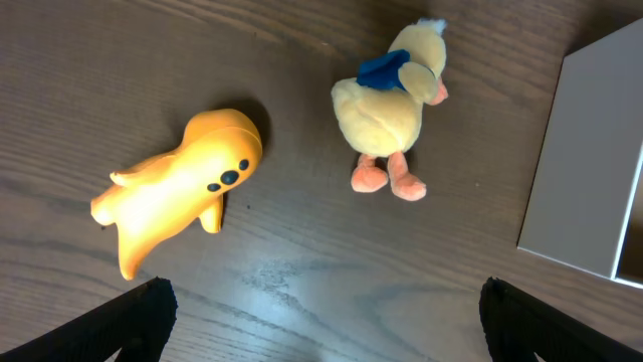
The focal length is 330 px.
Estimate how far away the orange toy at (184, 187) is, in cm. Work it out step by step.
Actual size ≈ 12.8 cm
Opposite edges: (118, 234), (259, 137)
Size in the image = sqrt((259 - 118)^2 + (234 - 137)^2) = 171 px
Depth = focal length * actual size / size in the image = 330 * 12.8 / 171 = 24.7 cm
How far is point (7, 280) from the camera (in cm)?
30.1
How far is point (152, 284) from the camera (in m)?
0.088
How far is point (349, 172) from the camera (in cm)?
30.3
